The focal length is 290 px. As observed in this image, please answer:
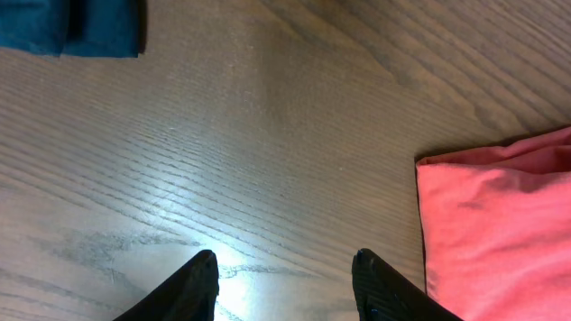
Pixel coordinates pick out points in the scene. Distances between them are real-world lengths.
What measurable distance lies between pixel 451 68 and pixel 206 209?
23.5 centimetres

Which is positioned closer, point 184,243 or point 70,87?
point 70,87

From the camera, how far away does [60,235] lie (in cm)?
22.4

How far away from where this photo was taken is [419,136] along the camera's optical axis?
25.2 cm

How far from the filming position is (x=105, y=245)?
231 mm

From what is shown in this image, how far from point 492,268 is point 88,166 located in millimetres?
365

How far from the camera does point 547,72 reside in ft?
0.847

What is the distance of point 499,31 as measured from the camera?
0.244m

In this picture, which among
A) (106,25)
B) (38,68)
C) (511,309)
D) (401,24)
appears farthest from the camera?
(511,309)

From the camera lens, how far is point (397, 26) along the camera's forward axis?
231 mm

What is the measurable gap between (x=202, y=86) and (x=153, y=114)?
0.042 m

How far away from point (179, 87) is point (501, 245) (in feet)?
1.038

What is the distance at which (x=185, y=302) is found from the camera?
0.218 feet

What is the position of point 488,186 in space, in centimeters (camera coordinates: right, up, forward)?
(17.8, -2.3, 25.5)

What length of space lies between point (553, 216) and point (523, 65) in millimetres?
145

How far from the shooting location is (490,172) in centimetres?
25.1

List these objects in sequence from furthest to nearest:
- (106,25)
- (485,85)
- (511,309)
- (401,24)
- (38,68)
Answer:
(511,309), (485,85), (401,24), (38,68), (106,25)

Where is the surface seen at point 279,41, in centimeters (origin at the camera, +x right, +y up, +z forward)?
(-0.5, 8.9, 22.0)

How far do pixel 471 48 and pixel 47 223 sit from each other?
0.367m

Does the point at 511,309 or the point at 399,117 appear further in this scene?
the point at 511,309

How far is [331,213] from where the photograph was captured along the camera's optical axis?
25.4 centimetres

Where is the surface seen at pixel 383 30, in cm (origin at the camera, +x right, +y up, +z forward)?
(7.7, 10.3, 23.0)

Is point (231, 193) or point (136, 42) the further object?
point (231, 193)
